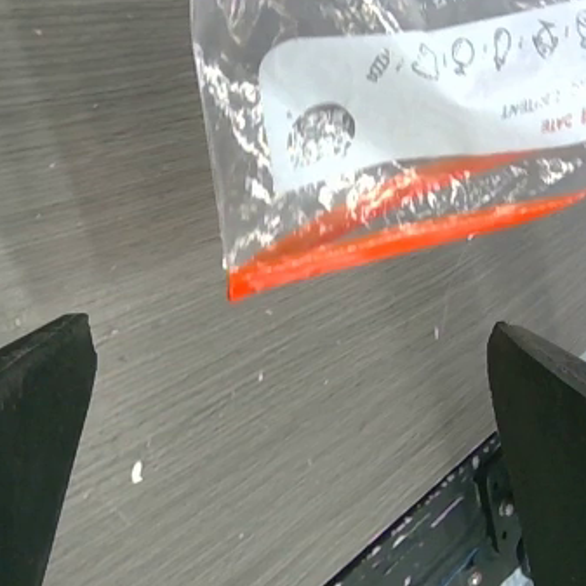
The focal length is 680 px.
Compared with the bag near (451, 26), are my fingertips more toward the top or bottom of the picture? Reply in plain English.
The fingertips are closer to the bottom edge than the bag near (451, 26).
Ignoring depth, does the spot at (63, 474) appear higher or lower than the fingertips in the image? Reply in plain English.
The spot at (63, 474) is lower in the image.
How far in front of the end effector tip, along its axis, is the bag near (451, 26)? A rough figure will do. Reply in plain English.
Only counting the approach direction, the bag near (451, 26) is forward of the fingertip plane by 0.11 meters.
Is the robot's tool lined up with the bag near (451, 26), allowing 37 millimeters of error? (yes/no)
No.
